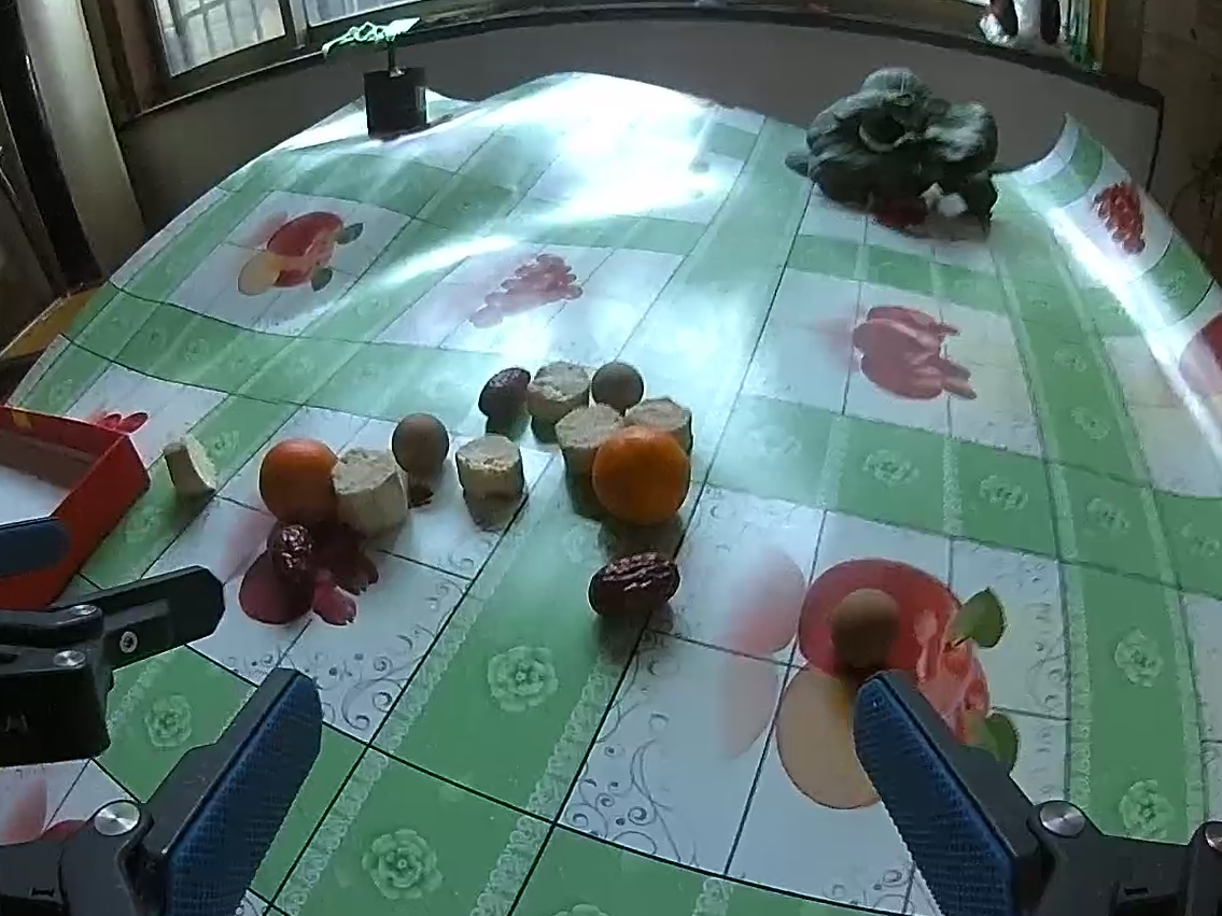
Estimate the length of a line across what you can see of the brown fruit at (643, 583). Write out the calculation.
Actual span ≈ 2.9 cm
Edge pixels: (588, 595), (679, 576)
Apparent span = √((679 − 588)² + (595 − 576)²) = 93 px
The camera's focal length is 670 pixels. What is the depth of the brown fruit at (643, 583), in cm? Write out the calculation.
Distance from the camera = focal length × actual span ÷ apparent span = 670 × 2.9 ÷ 93 = 20.9 cm
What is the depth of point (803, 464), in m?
0.252
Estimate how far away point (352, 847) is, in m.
0.159
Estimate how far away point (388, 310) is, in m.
0.383
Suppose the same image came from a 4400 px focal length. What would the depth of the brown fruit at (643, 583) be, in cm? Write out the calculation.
Distance from the camera = focal length × actual span ÷ apparent span = 4400 × 2.9 ÷ 93 = 137.2 cm
